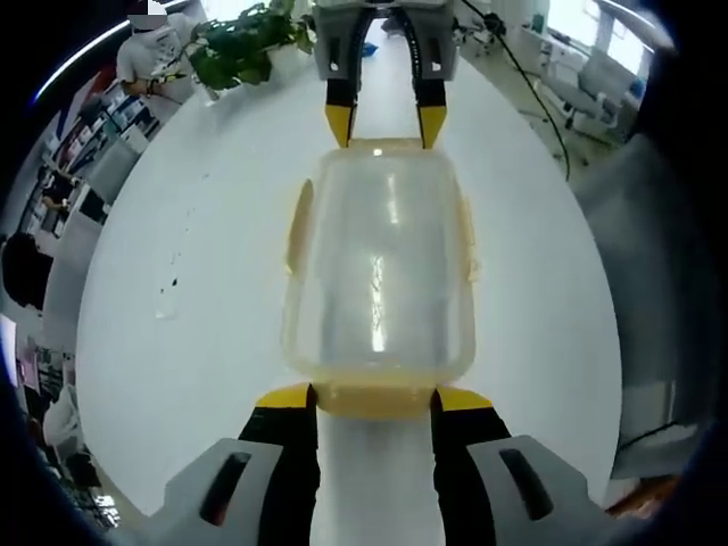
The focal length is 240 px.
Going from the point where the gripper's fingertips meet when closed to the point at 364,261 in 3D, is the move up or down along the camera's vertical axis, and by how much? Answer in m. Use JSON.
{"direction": "up", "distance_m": 0.060}

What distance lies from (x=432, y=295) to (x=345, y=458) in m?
0.17

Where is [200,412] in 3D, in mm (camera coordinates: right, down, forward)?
(-199, 163, 191)

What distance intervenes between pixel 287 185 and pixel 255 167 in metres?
0.09

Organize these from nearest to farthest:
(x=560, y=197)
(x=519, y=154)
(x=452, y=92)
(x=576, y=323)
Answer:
(x=576, y=323)
(x=560, y=197)
(x=519, y=154)
(x=452, y=92)

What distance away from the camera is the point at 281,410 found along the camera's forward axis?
81mm

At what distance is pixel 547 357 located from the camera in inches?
7.21

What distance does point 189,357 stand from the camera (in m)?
0.22

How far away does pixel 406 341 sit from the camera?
0.582 ft

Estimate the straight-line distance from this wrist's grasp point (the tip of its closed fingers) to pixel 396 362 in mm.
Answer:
53

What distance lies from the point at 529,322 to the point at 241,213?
370 millimetres

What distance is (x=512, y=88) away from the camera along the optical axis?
1722 millimetres

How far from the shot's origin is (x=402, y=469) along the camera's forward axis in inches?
6.35

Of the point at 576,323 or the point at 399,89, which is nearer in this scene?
the point at 576,323

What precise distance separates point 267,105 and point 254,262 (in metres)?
0.42

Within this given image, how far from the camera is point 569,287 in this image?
206mm

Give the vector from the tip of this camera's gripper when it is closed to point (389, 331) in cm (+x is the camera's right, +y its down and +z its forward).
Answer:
(1.6, -0.5, 5.8)

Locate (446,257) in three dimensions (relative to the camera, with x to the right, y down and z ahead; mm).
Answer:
(66, -13, 205)

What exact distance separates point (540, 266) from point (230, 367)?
35.5 cm

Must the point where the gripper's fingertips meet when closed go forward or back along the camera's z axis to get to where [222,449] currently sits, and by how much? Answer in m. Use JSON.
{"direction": "back", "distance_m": 0.075}

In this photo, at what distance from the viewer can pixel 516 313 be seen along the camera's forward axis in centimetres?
20.5

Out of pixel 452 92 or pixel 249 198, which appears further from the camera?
pixel 452 92

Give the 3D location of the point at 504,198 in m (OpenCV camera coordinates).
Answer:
(0.164, -0.091, 0.256)

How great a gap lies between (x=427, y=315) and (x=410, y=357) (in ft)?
0.12

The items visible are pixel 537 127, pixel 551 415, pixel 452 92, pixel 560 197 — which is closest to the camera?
pixel 551 415

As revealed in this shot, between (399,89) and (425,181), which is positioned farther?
(399,89)

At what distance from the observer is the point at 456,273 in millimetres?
200
